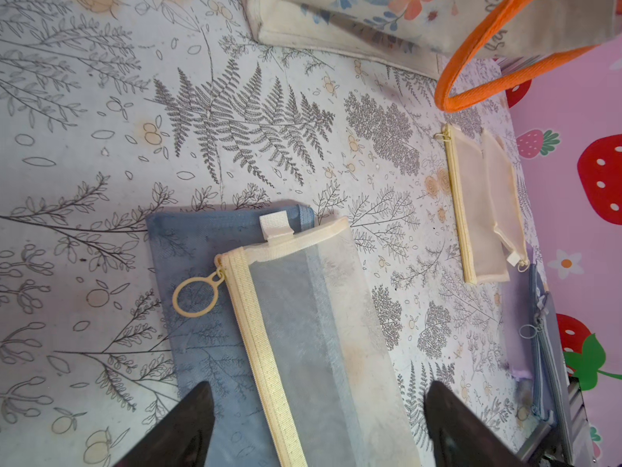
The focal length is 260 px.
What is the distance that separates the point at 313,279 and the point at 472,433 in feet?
0.520

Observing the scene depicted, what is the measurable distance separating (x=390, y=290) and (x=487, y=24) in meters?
0.214

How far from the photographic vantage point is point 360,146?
0.933 ft

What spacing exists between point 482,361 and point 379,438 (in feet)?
0.676

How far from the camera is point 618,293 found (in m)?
0.484

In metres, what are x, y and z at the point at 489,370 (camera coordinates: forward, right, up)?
(0.340, 0.247, -0.177)

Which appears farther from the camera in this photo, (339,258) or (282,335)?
(339,258)

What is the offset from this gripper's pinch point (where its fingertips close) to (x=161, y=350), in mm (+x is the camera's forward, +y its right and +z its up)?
(60, -91, -10)

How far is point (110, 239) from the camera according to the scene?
0.153 meters

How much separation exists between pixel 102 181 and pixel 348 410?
0.749ft

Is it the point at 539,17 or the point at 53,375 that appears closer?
the point at 53,375

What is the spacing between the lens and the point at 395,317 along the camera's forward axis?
0.858ft

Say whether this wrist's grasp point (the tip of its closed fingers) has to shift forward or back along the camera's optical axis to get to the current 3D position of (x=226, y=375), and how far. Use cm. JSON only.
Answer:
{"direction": "forward", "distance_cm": 7.5}

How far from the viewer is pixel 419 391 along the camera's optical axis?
25.8cm

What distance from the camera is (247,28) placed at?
0.763ft

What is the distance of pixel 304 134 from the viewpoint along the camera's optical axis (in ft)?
0.803

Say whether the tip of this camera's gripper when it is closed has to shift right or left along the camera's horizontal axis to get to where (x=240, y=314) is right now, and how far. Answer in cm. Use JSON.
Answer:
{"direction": "left", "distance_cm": 5.0}

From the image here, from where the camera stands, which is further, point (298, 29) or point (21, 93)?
point (298, 29)

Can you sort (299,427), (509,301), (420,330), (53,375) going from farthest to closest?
1. (509,301)
2. (420,330)
3. (299,427)
4. (53,375)

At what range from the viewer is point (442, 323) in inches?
11.89

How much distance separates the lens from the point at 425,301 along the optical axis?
0.292 meters

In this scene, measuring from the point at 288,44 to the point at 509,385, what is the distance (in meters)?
0.501

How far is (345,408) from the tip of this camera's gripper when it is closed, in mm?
142

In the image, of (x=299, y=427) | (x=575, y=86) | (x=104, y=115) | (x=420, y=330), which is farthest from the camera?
(x=575, y=86)

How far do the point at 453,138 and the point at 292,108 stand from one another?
0.278 m

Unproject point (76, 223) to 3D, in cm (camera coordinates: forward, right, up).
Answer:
(14.6, -12.5, 0.5)

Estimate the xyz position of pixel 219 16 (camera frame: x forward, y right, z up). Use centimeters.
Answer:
(22.0, -7.3, 16.3)
